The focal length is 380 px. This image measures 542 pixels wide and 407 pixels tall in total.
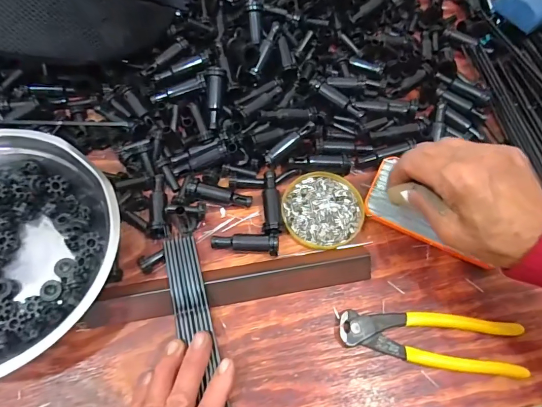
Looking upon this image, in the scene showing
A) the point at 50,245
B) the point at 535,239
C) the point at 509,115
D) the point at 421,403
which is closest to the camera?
the point at 535,239

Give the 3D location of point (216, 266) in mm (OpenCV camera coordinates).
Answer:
(-54, 62, 372)

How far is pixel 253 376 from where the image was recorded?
1.089ft

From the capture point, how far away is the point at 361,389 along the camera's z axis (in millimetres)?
330

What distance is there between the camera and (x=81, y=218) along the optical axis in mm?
370

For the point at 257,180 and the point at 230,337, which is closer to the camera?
the point at 230,337

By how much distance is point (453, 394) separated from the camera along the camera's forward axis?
0.333 meters

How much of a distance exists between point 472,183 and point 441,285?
143 mm

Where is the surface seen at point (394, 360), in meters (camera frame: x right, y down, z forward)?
(0.111, 0.142, 0.342)

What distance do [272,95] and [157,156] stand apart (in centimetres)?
14.5

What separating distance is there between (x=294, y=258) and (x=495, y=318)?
0.198 metres

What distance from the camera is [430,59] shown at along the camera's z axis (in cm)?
47.1

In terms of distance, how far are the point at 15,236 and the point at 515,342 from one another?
0.488m

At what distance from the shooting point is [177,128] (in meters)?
0.427

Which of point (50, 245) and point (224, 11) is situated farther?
point (224, 11)

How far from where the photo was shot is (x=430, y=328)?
0.349 meters

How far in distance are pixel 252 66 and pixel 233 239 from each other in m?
0.200

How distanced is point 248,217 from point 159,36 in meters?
0.249

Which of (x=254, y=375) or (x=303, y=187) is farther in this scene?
(x=303, y=187)

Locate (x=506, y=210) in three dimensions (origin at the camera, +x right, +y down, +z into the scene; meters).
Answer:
(0.164, 0.005, 0.264)

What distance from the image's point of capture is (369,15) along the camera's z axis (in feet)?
1.627

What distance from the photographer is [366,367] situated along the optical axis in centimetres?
33.9

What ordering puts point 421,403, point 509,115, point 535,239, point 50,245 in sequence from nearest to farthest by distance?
point 535,239
point 421,403
point 50,245
point 509,115
